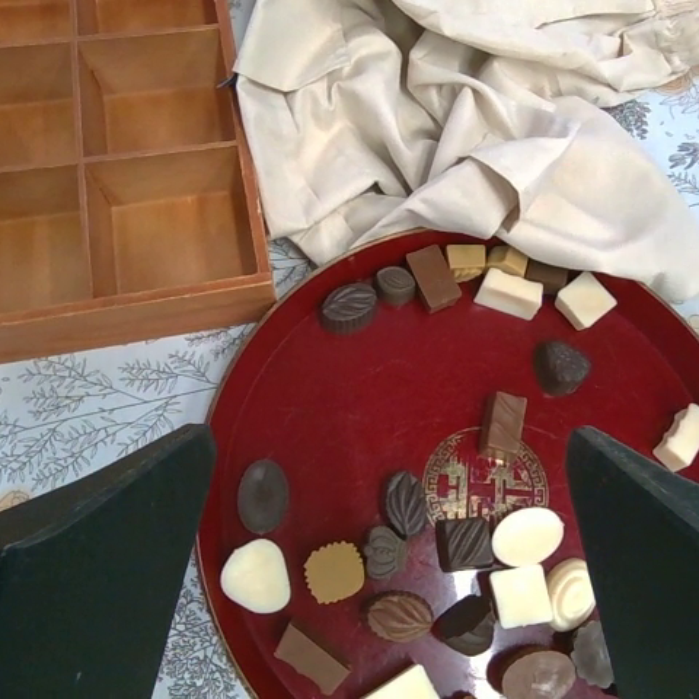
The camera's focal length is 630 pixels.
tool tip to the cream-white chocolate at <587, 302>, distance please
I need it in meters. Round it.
0.25 meters.
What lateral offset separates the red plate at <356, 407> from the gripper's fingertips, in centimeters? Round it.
Left 2 centimeters.
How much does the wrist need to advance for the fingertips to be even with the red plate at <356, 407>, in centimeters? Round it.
12 centimeters.
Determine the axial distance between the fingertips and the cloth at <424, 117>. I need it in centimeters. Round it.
29 centimeters.
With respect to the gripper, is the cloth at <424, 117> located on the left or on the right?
Right.
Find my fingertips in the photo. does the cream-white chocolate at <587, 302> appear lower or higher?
Higher.
